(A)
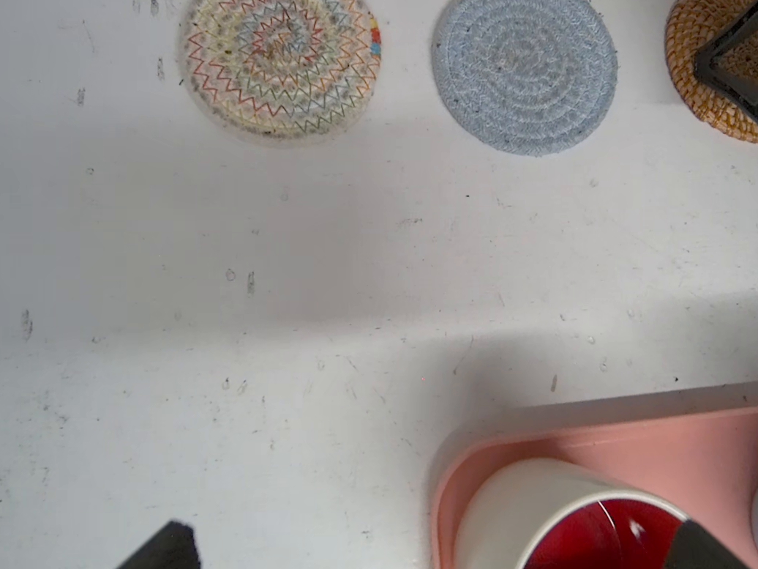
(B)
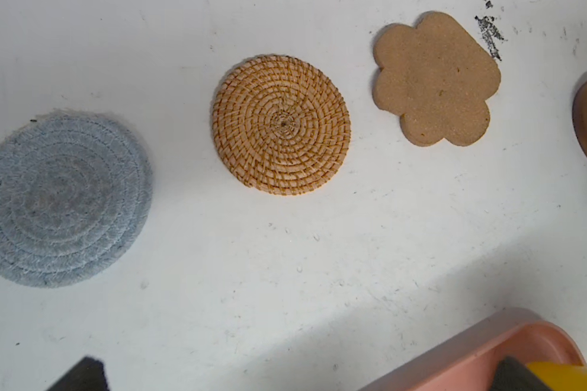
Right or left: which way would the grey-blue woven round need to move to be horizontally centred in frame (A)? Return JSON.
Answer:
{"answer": "left"}
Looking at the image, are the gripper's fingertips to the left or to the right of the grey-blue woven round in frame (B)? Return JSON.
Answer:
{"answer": "right"}
